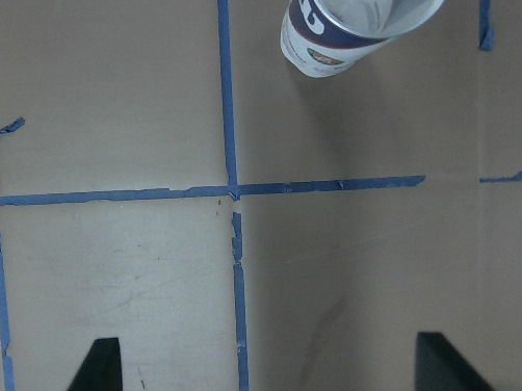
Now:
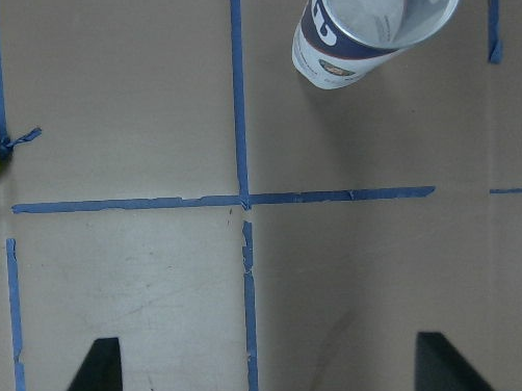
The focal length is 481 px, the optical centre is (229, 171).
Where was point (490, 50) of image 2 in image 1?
[481, 37]
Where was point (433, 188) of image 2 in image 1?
[422, 178]
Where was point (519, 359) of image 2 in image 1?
[507, 346]
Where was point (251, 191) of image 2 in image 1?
[240, 182]
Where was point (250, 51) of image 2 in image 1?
[237, 38]
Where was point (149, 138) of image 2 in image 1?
[135, 129]
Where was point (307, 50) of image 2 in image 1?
[295, 38]
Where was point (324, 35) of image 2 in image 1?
[312, 24]
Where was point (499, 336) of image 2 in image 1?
[487, 324]
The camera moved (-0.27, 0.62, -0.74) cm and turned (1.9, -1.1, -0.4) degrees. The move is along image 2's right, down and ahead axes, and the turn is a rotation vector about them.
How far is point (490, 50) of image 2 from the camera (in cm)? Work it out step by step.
In image 1: (481, 37)
Lens distortion: small
Corrected for the turn = (481, 37) rotated by (-1.9, 1.1, 0.4) degrees = (492, 55)
Disparity in y = 55 - 50 = 5 px, too small to triangulate
Estimated depth ≈ 45.9 cm
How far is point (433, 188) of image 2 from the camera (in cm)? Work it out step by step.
In image 1: (422, 178)
Lens distortion: small
Corrected for the turn = (422, 178) rotated by (-1.9, 1.1, 0.4) degrees = (433, 195)
Disparity in y = 195 - 188 = 7 px, too small to triangulate
Estimated depth ≈ 46.9 cm
